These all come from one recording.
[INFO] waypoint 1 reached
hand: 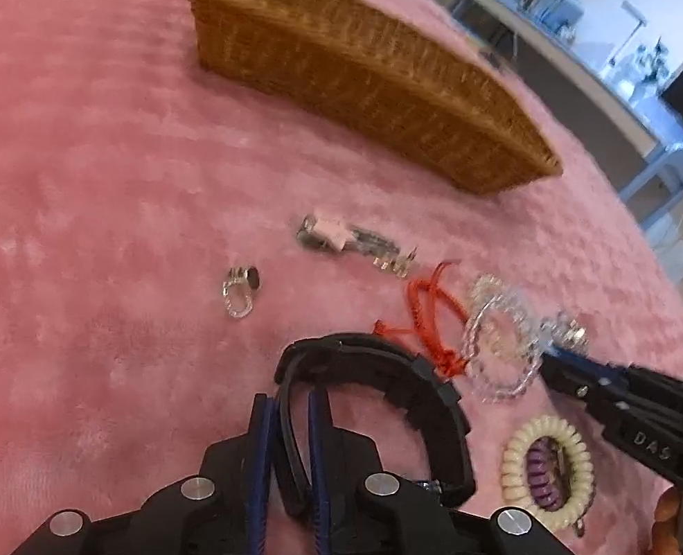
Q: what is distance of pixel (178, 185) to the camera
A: ~0.171 m.
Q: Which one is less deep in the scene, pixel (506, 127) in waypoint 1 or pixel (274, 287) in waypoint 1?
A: Pixel (274, 287) in waypoint 1.
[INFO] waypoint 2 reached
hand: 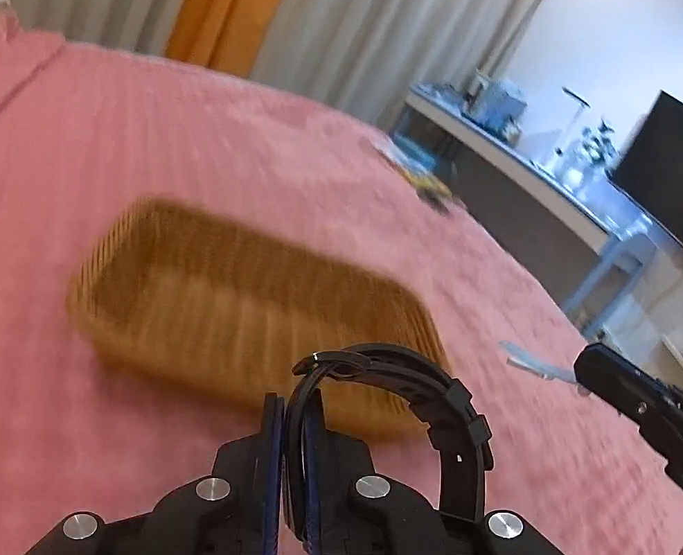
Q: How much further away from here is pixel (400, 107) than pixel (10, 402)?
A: ~2.072 m.
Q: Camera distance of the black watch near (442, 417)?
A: ~0.135 m.
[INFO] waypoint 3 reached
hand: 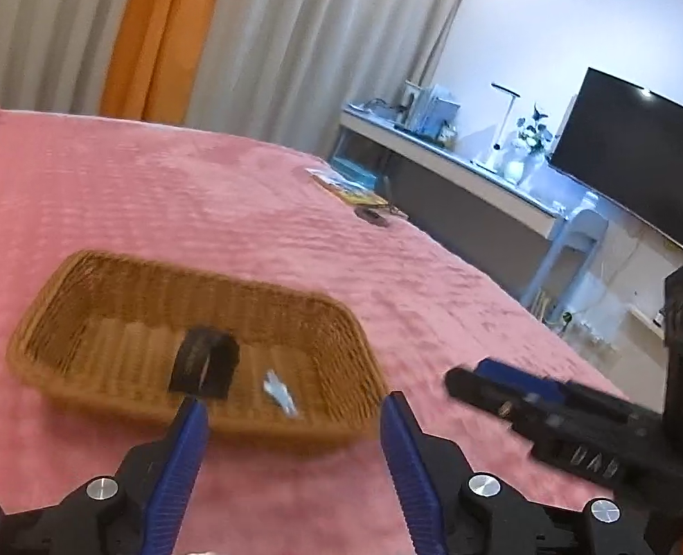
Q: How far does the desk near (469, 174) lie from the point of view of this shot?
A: ~1.625 m.
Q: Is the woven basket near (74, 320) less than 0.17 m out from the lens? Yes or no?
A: No.
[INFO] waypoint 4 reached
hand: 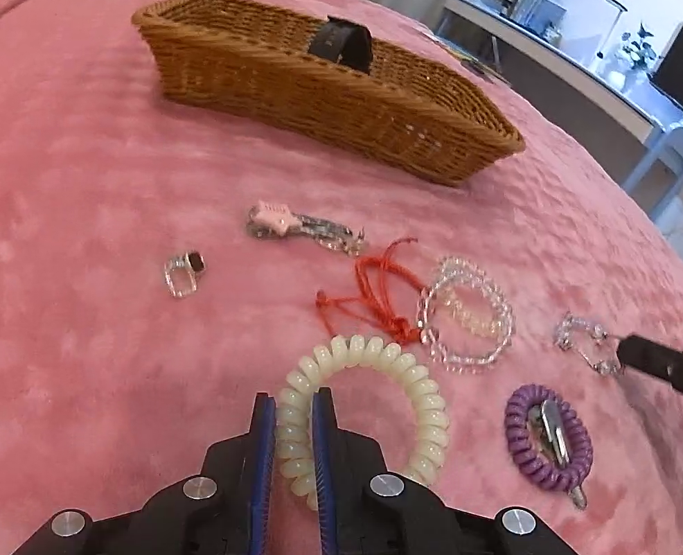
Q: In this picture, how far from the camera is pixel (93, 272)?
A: ~0.145 m.
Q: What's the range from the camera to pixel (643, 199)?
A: ~1.521 m.
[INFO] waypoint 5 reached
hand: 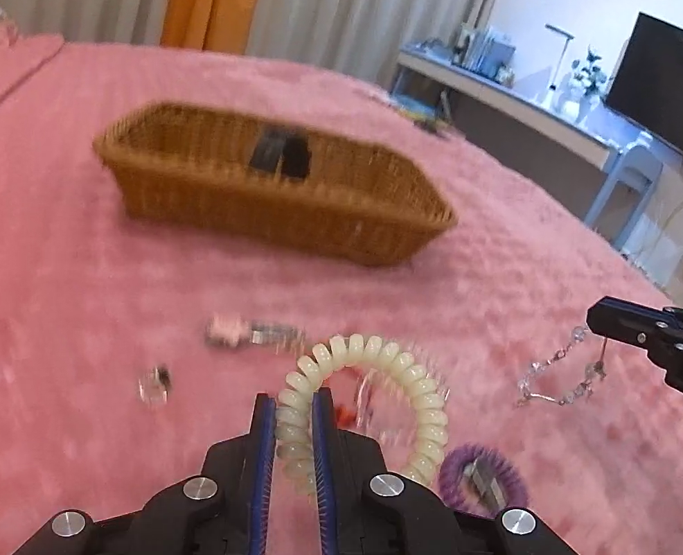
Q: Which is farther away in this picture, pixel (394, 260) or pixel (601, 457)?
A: Pixel (394, 260).
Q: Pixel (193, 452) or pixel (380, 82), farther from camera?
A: Pixel (380, 82).
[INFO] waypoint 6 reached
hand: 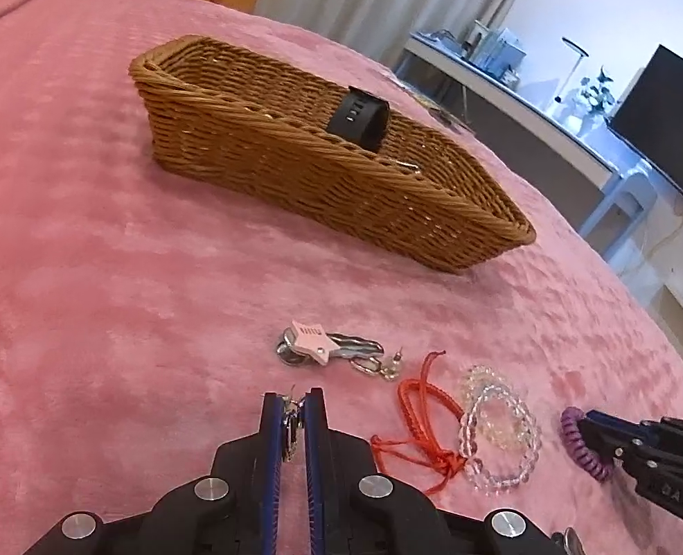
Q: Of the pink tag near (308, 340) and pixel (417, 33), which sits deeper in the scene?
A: Pixel (417, 33).
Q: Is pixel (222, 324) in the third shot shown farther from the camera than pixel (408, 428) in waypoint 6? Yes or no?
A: Yes.
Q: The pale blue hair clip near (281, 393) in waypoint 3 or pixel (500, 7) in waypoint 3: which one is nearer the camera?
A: The pale blue hair clip near (281, 393) in waypoint 3.
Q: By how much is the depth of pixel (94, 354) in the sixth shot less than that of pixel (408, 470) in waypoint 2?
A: 0.189 m.
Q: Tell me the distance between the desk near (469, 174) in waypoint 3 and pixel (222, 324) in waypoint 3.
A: ~1.443 m.
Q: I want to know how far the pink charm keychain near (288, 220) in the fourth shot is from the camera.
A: ~0.201 m.
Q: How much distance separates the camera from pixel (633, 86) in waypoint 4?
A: ~1.550 m.
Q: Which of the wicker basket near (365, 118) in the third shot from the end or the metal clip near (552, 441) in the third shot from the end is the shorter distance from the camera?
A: The metal clip.
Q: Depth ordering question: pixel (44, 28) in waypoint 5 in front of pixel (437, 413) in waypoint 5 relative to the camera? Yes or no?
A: No.
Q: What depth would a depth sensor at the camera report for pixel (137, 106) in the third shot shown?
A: ~1.677 m.
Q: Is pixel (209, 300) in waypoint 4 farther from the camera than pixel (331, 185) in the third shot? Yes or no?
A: No.
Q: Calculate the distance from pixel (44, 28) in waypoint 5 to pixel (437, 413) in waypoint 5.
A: ~2.137 m.
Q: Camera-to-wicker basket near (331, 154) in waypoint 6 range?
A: ~0.221 m.
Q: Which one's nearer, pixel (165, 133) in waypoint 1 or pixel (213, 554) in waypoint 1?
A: Pixel (213, 554) in waypoint 1.
